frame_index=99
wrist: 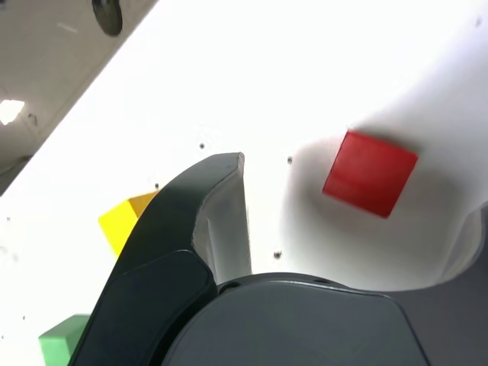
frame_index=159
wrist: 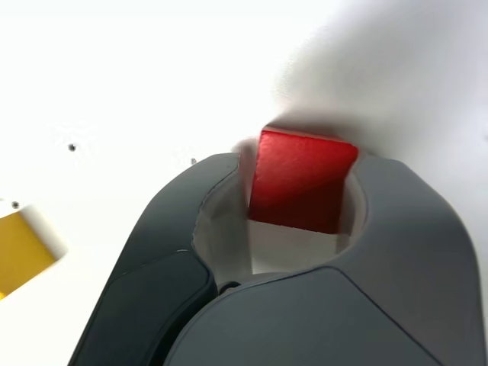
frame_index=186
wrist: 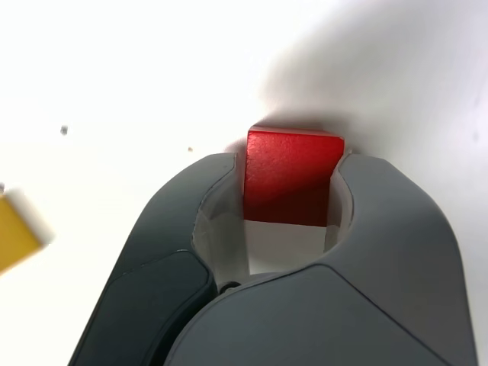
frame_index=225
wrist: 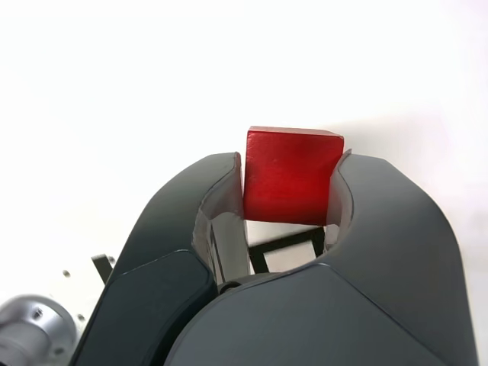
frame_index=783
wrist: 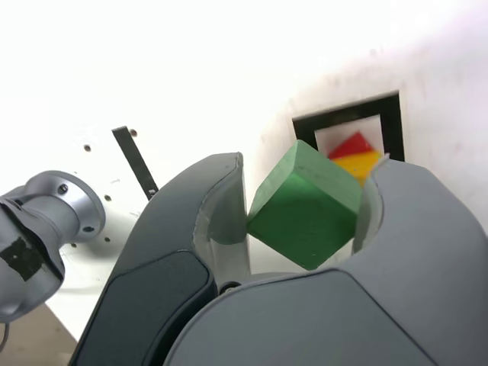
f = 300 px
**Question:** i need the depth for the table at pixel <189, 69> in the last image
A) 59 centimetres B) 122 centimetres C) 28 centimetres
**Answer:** C

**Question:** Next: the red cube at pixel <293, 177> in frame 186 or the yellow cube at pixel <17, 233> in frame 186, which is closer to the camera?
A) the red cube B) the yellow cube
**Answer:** A

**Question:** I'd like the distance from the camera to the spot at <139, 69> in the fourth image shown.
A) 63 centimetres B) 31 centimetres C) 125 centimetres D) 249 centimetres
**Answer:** B

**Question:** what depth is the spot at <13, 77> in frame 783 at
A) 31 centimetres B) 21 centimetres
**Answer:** A

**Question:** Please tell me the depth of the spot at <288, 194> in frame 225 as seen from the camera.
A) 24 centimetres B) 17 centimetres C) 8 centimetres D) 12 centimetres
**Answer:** D

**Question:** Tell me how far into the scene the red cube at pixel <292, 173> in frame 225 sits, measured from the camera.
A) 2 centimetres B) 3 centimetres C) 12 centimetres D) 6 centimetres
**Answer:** C

